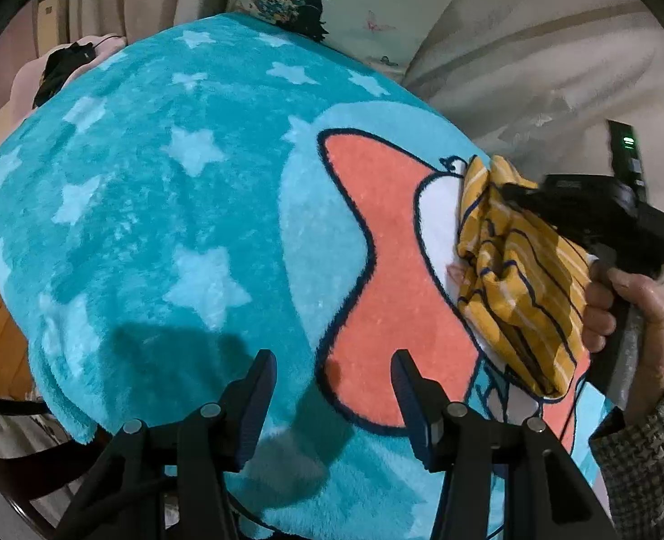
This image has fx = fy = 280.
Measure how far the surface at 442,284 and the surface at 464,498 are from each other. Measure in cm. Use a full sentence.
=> Between the surface at 442,284 and the surface at 464,498, the distance is 20.6 cm.
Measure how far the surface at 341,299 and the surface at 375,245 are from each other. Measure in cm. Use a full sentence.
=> Between the surface at 341,299 and the surface at 375,245, the distance is 5.5 cm.
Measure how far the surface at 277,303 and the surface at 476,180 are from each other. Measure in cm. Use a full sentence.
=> Between the surface at 277,303 and the surface at 476,180, the distance is 26.6 cm.
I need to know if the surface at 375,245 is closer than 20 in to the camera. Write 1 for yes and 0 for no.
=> 1
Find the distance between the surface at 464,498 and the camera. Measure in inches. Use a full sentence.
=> In this image, the depth of the surface at 464,498 is roughly 1.6 in.
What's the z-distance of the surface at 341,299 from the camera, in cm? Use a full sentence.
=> Along the camera's viewing axis, the surface at 341,299 is 19.0 cm out.
